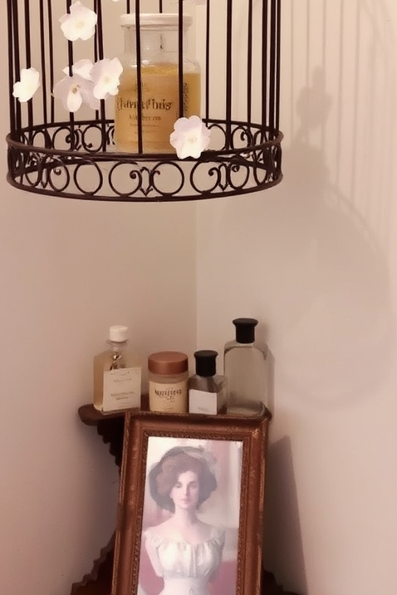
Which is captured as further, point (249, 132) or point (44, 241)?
point (44, 241)

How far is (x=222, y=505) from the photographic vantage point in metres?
1.32

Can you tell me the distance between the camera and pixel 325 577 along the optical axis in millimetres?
1375

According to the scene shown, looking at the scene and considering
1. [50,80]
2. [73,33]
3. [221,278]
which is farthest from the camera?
[221,278]

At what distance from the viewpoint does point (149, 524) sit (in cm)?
132

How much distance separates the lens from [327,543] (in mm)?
1361

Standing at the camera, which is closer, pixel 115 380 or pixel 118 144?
pixel 118 144

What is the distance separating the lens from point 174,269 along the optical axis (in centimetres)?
147

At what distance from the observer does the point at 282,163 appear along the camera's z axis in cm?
133

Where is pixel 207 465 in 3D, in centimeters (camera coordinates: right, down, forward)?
(1, 22, 132)

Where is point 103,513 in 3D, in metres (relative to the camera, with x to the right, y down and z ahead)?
(-0.14, 0.31, 1.45)

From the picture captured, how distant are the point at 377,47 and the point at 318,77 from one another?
102 mm

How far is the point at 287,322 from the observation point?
1.37 m

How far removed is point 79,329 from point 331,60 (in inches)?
20.1

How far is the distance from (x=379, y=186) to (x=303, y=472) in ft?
1.40

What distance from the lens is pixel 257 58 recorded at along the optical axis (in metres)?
1.32

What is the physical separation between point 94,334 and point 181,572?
338mm

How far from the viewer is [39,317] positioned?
1312mm

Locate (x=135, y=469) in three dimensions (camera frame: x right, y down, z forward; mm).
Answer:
(-85, 230, 1330)

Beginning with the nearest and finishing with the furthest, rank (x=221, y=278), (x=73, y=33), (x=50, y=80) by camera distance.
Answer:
(x=73, y=33) → (x=50, y=80) → (x=221, y=278)

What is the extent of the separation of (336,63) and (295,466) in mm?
565

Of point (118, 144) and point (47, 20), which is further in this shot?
point (47, 20)

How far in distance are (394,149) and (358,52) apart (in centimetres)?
13
